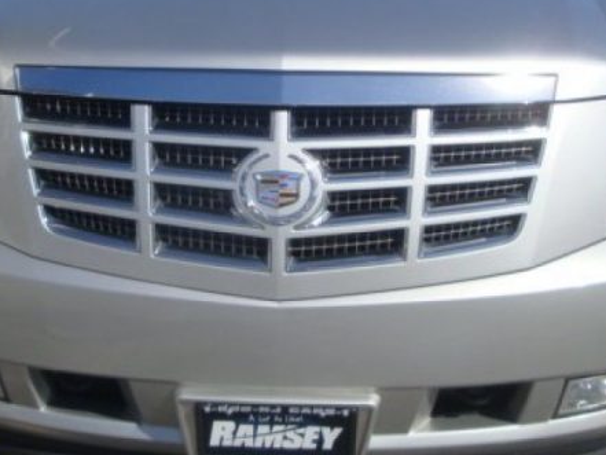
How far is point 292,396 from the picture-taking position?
2334 millimetres

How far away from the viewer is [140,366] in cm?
233

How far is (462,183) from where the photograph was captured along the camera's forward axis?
2.31 metres

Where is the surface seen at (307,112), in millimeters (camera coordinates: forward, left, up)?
(2235, -9, 243)

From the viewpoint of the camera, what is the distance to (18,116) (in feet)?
7.76

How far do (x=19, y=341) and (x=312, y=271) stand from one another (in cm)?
68

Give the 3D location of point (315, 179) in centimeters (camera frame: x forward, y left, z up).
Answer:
(224, -3, 10)

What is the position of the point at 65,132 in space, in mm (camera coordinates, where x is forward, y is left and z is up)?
(2327, 525, 209)

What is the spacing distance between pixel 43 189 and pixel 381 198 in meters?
0.76

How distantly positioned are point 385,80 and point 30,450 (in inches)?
47.8

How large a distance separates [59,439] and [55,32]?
0.94 meters

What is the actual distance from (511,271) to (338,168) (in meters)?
0.44

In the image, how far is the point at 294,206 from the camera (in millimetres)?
2239

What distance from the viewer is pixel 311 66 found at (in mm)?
2241

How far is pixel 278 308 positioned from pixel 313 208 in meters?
0.23

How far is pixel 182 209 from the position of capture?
233 centimetres

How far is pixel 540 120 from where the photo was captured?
2.36m

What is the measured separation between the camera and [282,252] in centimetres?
227
